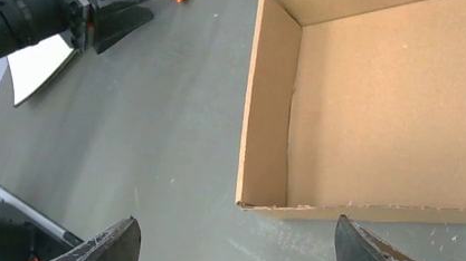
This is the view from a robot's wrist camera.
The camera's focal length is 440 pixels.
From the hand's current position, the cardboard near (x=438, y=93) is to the right.
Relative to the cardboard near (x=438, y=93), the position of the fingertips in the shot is lower.
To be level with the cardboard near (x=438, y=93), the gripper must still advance 17.1 cm.
